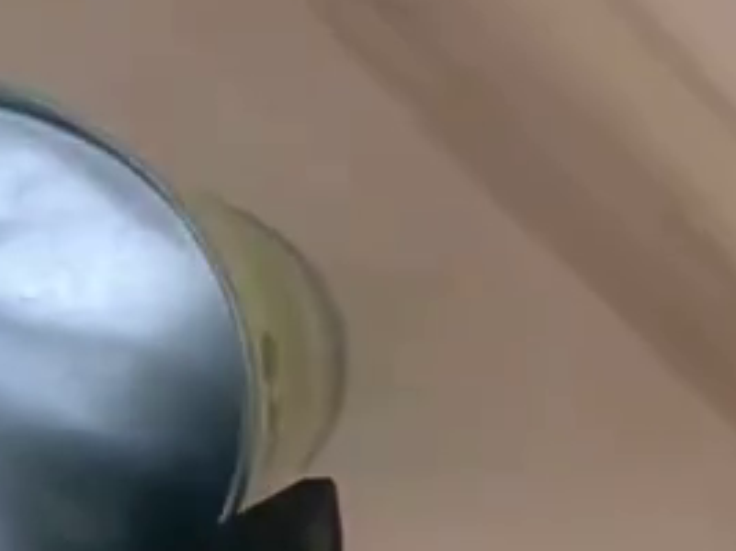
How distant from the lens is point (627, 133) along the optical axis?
195 millimetres

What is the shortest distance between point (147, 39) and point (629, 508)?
0.142 metres

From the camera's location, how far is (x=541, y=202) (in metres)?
0.195

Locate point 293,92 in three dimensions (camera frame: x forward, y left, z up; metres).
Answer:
(0.200, 0.014, 0.038)

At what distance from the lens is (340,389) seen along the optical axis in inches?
7.72

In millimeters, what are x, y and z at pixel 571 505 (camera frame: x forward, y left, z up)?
(191, -45, -51)

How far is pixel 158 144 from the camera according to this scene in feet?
0.660

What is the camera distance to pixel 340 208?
0.650 ft

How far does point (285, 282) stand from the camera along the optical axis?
19.7cm

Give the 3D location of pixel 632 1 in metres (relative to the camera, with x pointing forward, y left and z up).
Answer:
(0.196, -0.059, 0.061)

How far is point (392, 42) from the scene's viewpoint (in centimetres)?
19.9

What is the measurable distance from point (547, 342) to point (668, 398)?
1.19 inches

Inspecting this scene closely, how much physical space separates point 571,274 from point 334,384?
56 mm

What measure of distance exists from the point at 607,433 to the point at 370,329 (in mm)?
57

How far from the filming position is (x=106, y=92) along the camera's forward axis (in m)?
0.203

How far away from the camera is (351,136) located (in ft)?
0.652
